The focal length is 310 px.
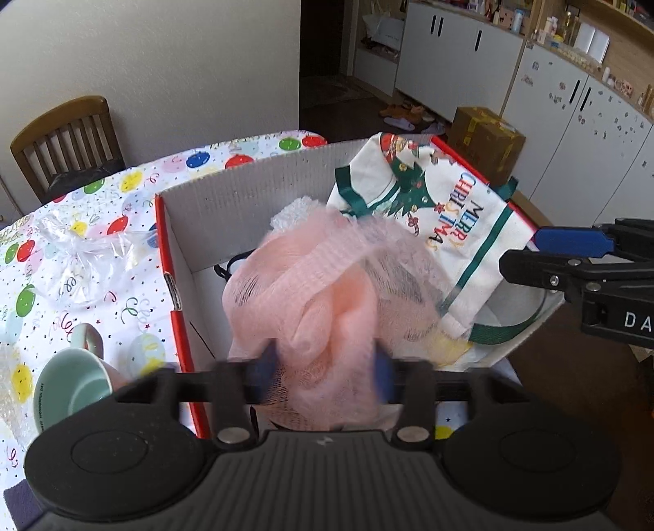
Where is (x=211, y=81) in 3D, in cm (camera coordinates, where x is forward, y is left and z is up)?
(89.3, 40.3, 68.8)

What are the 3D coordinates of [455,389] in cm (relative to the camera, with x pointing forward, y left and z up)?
(8.1, -3.9, -3.5)

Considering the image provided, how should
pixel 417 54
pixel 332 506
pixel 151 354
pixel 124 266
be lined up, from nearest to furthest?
pixel 332 506 → pixel 151 354 → pixel 124 266 → pixel 417 54

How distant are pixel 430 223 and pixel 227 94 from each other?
1063 millimetres

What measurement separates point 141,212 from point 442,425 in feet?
1.365

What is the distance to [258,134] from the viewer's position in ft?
3.832

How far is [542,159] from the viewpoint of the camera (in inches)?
50.60

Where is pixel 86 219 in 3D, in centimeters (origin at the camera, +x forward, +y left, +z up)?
(33.8, 34.1, 7.7)

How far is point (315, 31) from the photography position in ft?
6.927

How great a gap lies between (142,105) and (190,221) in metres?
0.949

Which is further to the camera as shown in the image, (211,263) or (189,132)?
(189,132)

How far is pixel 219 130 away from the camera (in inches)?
41.81

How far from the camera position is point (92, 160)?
80.8 centimetres

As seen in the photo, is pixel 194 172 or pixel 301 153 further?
pixel 194 172

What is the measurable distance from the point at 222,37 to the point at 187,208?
0.957m

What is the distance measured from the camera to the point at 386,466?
0.165ft

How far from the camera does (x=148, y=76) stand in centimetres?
75.0

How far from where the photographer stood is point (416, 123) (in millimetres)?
2029

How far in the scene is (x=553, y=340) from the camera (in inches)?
41.86

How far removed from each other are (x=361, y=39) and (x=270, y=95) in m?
1.917

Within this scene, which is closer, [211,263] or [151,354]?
[151,354]

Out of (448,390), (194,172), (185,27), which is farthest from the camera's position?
(185,27)

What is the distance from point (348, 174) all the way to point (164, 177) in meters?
0.280
